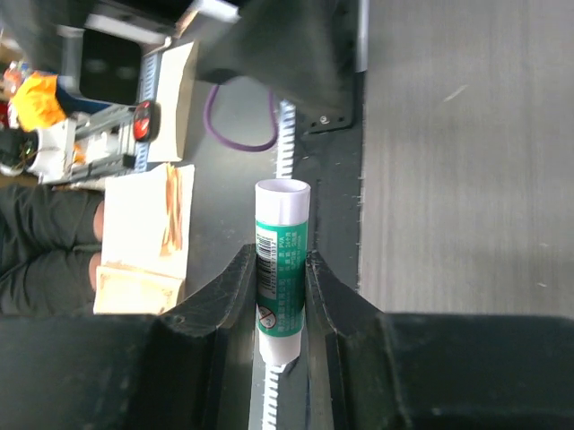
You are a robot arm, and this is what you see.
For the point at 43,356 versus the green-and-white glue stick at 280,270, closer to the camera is the point at 43,356.
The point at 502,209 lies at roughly 0.323 metres from the camera.
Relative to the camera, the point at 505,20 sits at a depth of 0.336 metres.
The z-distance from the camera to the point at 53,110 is 2.000 metres.
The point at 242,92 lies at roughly 0.549 metres from the camera.
